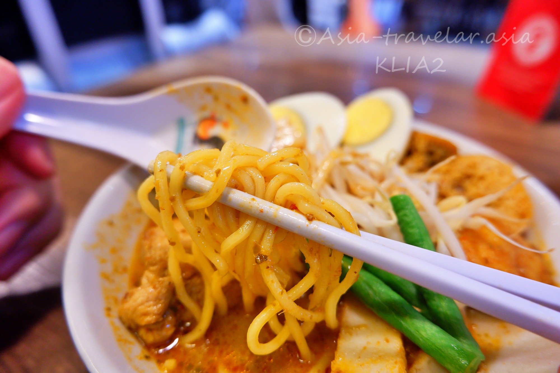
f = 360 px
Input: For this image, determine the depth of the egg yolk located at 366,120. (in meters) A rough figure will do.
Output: 0.19 m, roughly.
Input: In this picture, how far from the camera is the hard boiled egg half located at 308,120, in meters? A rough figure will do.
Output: About 0.20 m.
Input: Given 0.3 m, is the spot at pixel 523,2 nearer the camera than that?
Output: yes
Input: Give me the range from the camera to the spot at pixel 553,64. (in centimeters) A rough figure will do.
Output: Somewhere near 20 cm.
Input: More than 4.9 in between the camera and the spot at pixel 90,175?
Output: yes
